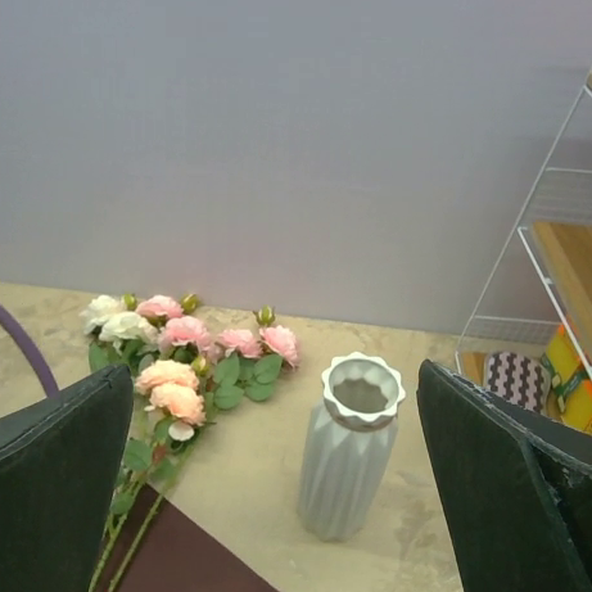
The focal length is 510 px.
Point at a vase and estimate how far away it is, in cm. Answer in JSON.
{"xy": [352, 425], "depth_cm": 41.3}
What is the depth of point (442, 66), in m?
0.531
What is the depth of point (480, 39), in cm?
50.9
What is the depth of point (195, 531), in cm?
56.6
